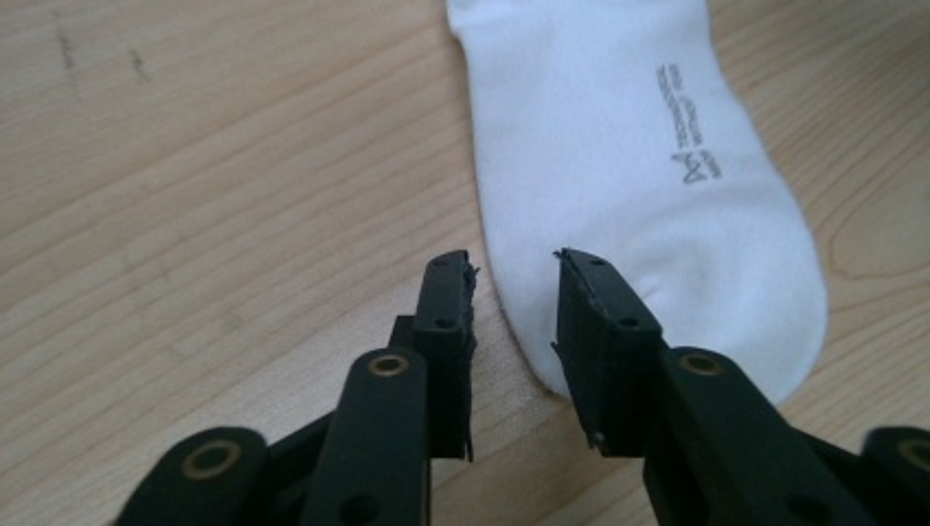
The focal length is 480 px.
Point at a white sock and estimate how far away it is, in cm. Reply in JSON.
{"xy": [628, 176], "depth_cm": 12.2}
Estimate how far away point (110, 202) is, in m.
0.140
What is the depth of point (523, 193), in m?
0.131
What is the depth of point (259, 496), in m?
0.057
